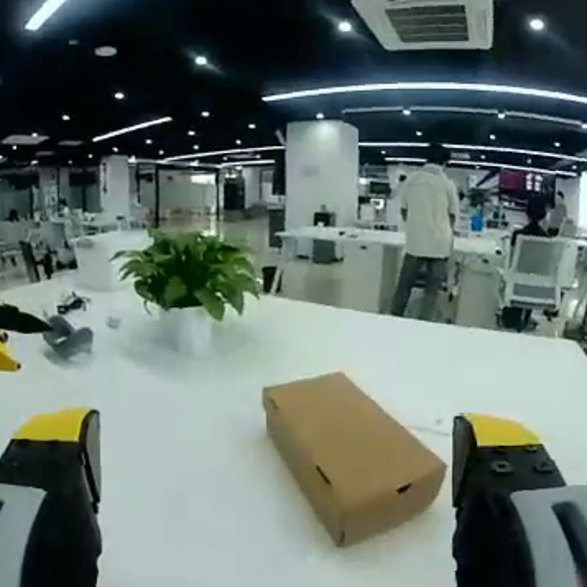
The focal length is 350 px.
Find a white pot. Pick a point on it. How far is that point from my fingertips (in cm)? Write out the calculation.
Where the fingertips would meet: at (295, 403), depth ≈ 12.8 cm
White pot: at (188, 331), depth ≈ 87.3 cm
Forward = object depth - fingertip depth = 87.3 - 12.8 = 74.5 cm
Right of the fingertips ≈ -21.6 cm
Down from the fingertips ≈ 12.4 cm
Total distance = √(forward² + right² + down²) = √(74.5² + (-21.6)² + 12.4²) = 78.6 cm
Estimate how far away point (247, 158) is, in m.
5.807
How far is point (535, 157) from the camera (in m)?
4.731
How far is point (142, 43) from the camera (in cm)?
263.5
